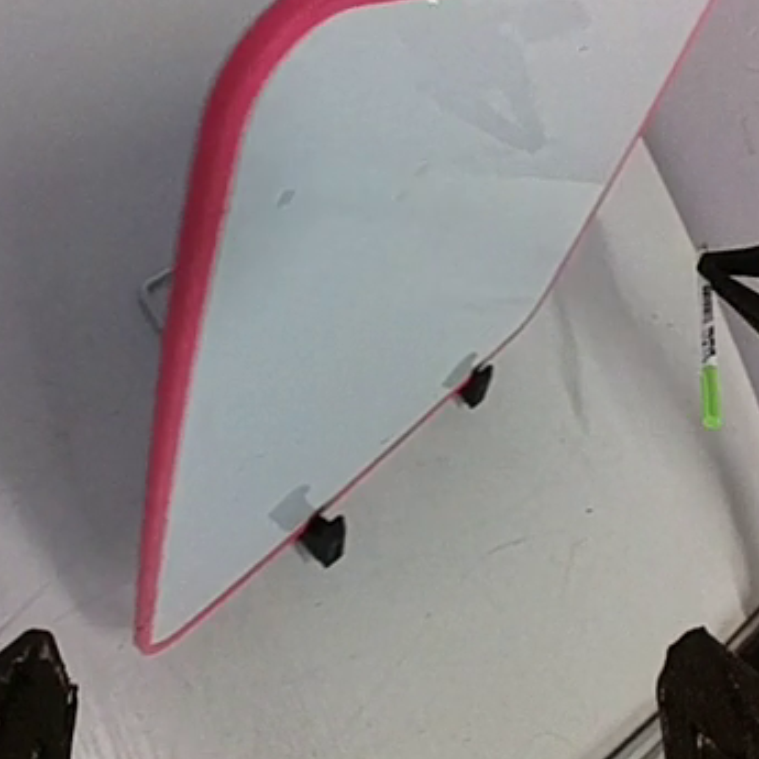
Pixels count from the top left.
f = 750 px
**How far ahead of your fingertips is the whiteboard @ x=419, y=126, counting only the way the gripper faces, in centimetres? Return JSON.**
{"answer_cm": 10.6}

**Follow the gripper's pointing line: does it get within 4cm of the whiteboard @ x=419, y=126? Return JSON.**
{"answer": false}

